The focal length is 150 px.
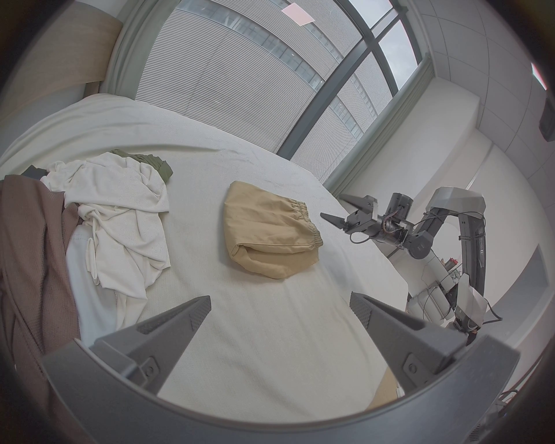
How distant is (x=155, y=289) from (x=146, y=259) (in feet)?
0.137

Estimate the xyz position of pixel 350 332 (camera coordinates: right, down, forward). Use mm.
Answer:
(168, 252, 273)

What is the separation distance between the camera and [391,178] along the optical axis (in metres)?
1.589

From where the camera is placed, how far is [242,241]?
0.246 meters

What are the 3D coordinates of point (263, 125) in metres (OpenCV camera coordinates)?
(-0.119, -0.851, 1.173)

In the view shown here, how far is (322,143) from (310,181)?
60.3 centimetres

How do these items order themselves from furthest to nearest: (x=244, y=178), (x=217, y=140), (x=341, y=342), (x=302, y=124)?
(x=302, y=124) → (x=217, y=140) → (x=244, y=178) → (x=341, y=342)

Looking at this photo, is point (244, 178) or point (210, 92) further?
point (210, 92)

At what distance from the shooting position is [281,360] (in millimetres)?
170

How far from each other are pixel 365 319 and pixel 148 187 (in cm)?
32.9

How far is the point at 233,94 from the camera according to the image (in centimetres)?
88.6

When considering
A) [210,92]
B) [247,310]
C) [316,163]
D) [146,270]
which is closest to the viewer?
[146,270]

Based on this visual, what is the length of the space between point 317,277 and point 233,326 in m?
0.242

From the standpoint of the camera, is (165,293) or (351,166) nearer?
(165,293)

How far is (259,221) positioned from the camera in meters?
0.327

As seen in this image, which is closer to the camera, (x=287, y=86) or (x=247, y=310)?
(x=247, y=310)

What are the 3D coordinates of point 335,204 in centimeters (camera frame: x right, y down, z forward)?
(44.7, -13.4, 109.2)

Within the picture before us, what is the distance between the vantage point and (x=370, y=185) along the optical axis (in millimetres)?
1778

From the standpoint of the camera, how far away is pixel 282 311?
23.8cm

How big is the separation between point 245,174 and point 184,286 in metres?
0.462

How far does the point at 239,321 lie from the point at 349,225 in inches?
12.95

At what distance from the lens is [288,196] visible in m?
0.635

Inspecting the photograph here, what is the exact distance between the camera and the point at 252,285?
0.812ft
